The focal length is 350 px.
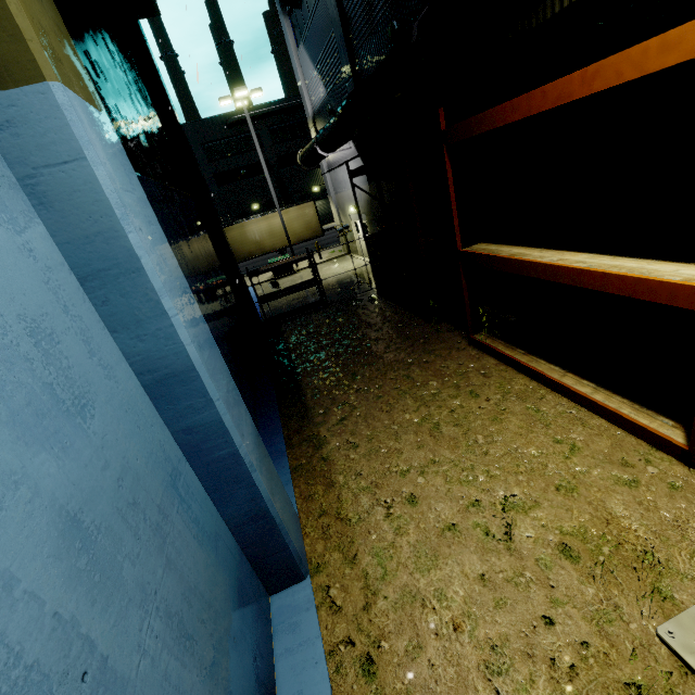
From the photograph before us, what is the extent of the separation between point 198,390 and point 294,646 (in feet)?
9.36

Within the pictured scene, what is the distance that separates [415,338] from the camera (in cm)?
927

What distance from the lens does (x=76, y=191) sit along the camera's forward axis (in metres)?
2.34

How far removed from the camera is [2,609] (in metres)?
1.22

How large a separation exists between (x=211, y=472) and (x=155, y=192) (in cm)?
526

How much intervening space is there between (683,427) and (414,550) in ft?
12.3

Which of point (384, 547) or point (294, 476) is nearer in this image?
point (384, 547)

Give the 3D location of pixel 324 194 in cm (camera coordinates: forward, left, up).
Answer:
(4634, 311, 2035)

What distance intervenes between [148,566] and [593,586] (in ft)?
12.9

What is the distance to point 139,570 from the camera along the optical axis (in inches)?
78.9

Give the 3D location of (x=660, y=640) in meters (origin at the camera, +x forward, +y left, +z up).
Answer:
(2.91, -2.62, -2.45)

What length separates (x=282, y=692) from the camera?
10.7 feet

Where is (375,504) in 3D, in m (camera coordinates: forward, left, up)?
(4.91, -0.39, -2.22)

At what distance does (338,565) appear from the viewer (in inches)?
168

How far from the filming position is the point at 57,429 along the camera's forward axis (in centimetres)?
178

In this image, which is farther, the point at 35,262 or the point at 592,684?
the point at 592,684

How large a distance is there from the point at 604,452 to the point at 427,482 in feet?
7.82

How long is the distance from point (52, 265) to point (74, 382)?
84 centimetres

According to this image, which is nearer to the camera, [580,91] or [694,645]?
[694,645]

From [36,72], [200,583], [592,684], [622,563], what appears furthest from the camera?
[622,563]

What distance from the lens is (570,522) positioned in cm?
396

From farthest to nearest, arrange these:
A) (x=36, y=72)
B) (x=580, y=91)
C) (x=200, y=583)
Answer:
1. (x=580, y=91)
2. (x=200, y=583)
3. (x=36, y=72)

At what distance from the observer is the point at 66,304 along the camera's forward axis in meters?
2.27
